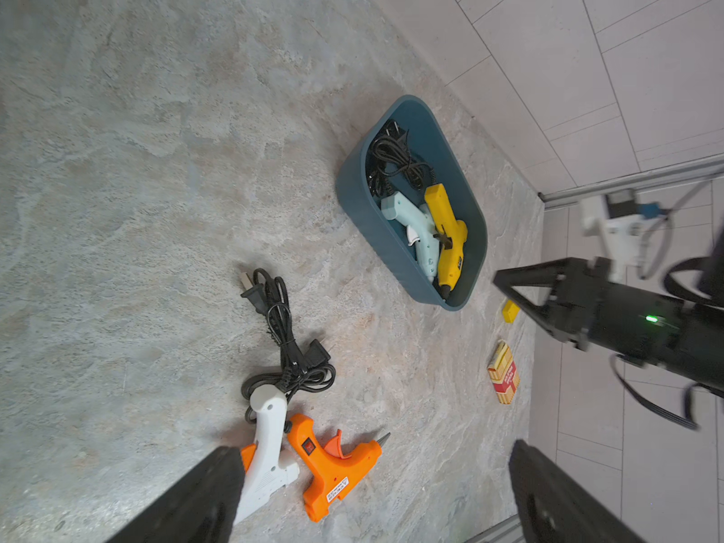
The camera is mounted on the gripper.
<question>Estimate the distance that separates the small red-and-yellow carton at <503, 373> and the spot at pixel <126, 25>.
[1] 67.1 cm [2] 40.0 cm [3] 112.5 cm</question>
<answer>1</answer>
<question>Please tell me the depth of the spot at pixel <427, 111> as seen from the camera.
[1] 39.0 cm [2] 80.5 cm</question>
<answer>1</answer>
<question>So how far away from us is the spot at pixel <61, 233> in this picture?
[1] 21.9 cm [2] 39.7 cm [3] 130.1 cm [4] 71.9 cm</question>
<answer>1</answer>
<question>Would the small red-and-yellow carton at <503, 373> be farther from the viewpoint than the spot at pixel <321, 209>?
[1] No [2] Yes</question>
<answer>2</answer>
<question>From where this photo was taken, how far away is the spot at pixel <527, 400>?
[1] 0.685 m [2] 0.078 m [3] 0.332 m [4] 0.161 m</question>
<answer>1</answer>
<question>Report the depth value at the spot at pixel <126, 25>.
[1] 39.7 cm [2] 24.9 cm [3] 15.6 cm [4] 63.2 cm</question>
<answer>2</answer>
